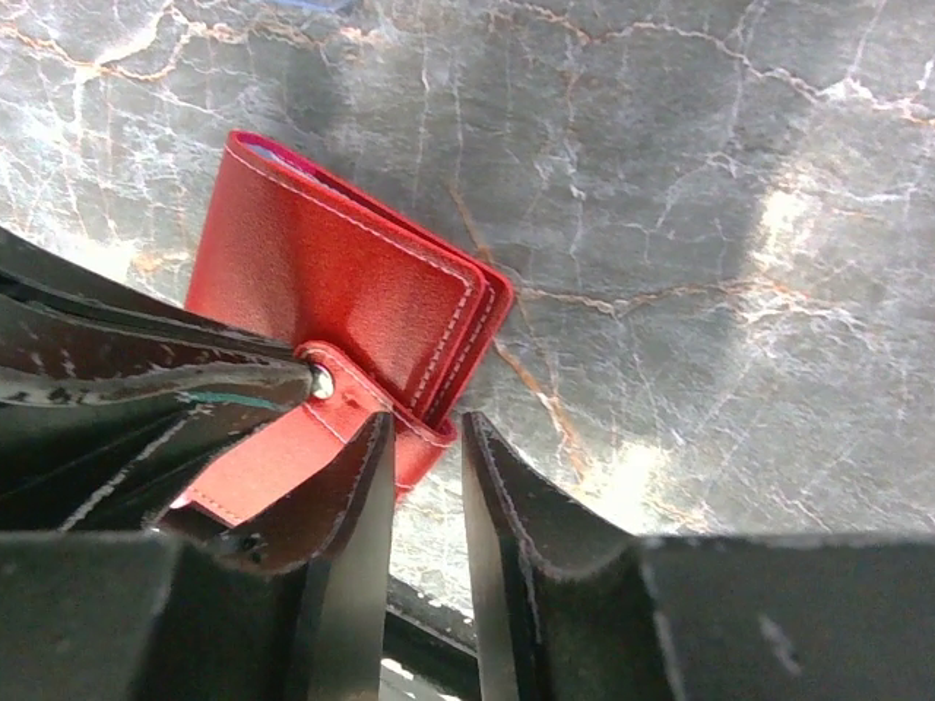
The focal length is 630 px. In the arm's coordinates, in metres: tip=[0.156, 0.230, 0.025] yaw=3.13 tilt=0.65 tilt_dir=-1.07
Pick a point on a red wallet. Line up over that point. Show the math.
Red wallet: at (322, 273)
Going straight down, the gripper lands at: (440, 412)
Offset right in the image ≈ -0.030 m
Offset up in the image ≈ 0.034 m
Image right, in the arm's axes = (cos(yaw), sin(yaw)) = (cos(3.13), sin(3.13)) = (-1.000, 0.012)
Image up, in the arm's axes = (-sin(yaw), cos(yaw)) = (-0.012, -1.000)
Move = offset right · image right + offset up · image up = -0.030 · (-1.000, 0.012) + 0.034 · (-0.012, -1.000) = (0.030, -0.034) m
Goal = tip + move = (0.156, 0.230) + (0.030, -0.034) = (0.186, 0.196) m
Distance to move = √(0.030² + (-0.034)²) = 0.045 m
Lined up to begin with (within 0.02 m)? 0.045 ≥ 0.02, so no
